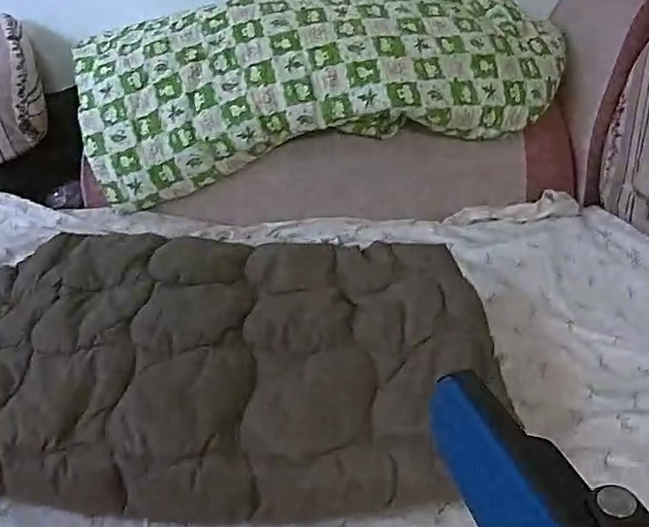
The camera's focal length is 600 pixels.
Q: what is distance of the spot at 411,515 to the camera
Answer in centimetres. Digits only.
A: 42.8
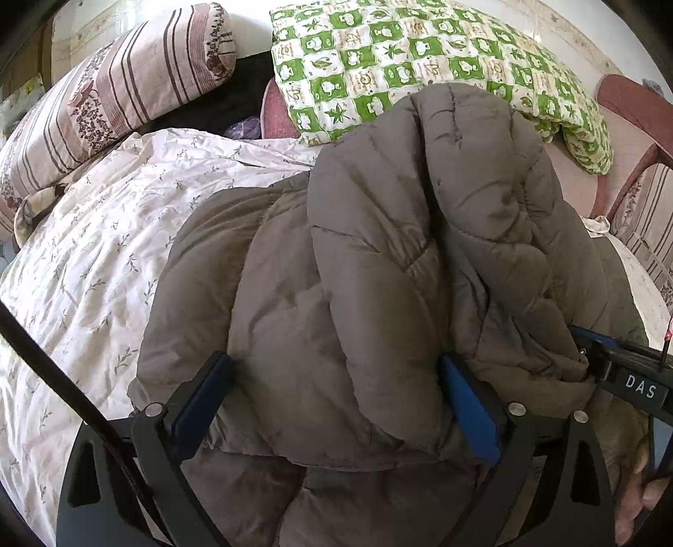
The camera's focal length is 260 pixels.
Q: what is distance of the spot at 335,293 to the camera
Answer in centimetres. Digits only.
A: 9.9
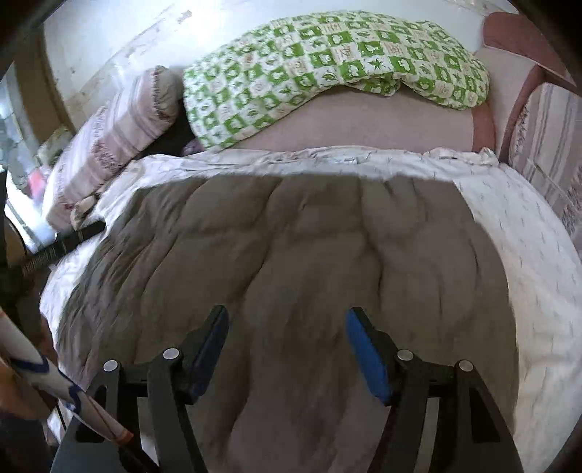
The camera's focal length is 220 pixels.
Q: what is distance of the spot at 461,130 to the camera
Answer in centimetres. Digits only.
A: 33.9
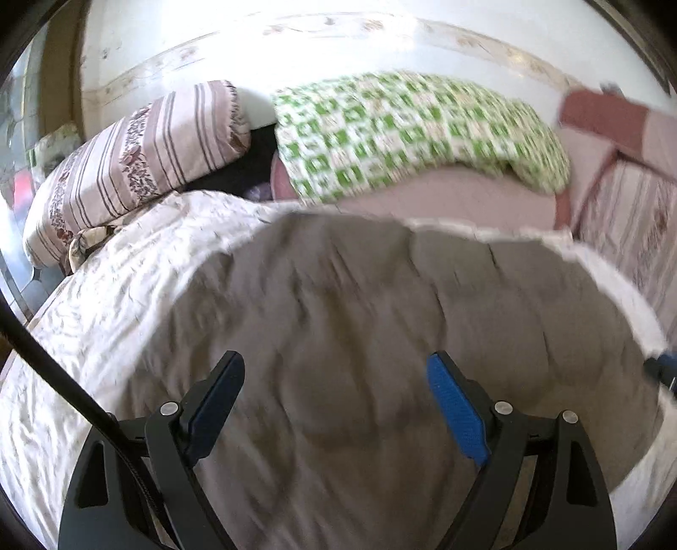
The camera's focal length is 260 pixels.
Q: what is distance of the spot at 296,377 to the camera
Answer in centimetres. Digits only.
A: 13.3
